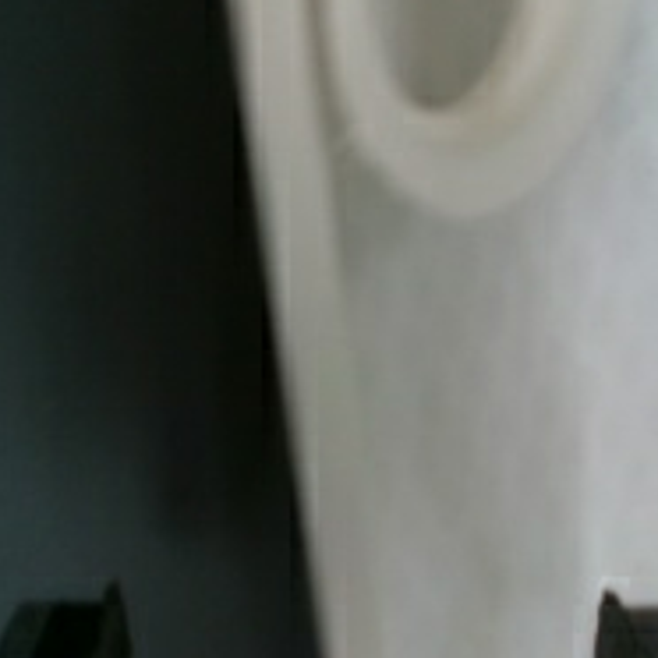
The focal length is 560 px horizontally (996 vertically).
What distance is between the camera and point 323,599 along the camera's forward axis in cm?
10.6

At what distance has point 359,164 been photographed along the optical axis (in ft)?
0.309

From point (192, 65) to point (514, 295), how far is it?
59 millimetres

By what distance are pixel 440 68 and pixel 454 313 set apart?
2.3 cm

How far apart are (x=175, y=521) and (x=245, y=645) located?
0.019 meters

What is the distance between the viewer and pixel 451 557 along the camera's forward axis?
0.104m

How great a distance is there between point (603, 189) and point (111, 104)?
0.083 metres

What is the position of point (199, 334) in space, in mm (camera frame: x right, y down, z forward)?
(-23, 1, 99)

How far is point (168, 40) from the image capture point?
9.2 centimetres

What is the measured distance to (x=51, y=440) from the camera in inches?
4.02

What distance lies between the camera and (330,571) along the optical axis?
104 millimetres

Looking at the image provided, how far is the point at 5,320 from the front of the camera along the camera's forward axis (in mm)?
99

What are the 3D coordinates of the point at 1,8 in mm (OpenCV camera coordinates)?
(-54, -30, 92)

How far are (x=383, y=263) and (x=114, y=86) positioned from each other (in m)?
0.048

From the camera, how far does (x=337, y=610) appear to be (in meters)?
0.105

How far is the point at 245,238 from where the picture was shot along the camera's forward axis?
97mm

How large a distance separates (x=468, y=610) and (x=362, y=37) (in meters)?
0.062

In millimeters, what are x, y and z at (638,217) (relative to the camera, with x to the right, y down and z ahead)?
(52, -11, 95)
